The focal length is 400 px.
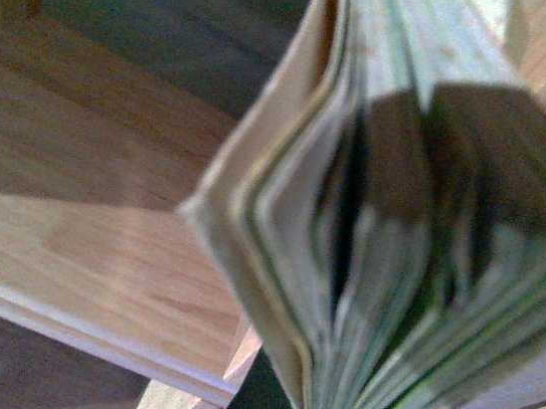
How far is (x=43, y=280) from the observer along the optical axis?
26.2 centimetres

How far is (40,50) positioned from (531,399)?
0.52 m

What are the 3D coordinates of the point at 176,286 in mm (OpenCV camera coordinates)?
(-73, 63, 305)

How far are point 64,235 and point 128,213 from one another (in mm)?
51

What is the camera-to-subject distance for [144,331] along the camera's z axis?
0.899 ft

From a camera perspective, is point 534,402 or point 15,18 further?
point 15,18

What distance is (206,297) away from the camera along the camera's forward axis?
312 mm

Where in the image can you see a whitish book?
[365, 228]

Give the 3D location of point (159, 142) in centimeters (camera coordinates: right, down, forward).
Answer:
(-11.2, -6.1, 40.0)

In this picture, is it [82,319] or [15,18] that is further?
[15,18]

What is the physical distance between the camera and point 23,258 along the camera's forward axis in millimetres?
265

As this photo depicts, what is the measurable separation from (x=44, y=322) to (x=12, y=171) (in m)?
0.12

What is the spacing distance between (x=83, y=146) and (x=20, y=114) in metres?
0.06

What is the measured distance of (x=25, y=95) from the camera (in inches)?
14.18

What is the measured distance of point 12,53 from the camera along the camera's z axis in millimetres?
389

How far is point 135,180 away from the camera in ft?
1.16

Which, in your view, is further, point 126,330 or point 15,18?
point 15,18

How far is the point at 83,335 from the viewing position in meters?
0.26
